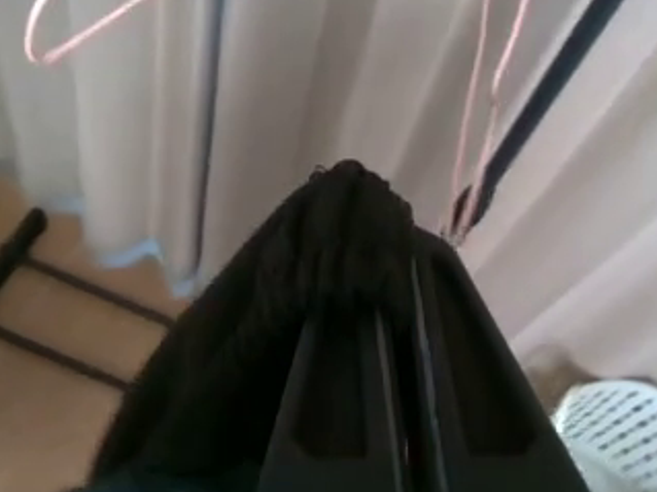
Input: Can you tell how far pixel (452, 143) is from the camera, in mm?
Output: 945 millimetres
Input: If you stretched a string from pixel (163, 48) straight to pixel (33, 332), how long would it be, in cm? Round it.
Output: 68 centimetres
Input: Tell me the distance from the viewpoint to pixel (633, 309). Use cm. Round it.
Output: 107 centimetres
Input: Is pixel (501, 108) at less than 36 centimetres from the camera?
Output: No
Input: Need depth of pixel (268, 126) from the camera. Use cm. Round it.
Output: 104 centimetres
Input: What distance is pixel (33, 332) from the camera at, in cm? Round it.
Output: 137 centimetres
